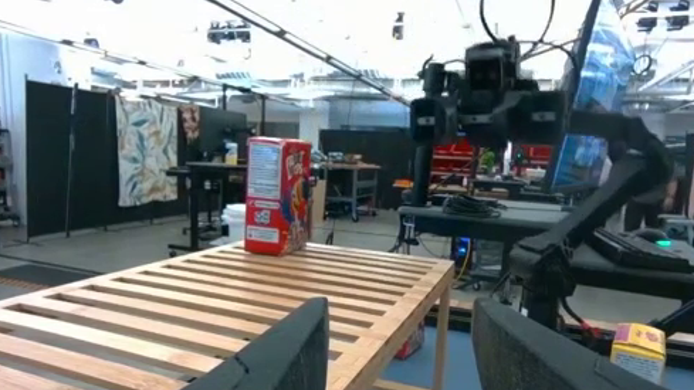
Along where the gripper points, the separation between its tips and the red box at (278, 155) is 360 mm.
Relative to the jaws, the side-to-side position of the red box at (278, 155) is 92 mm left.
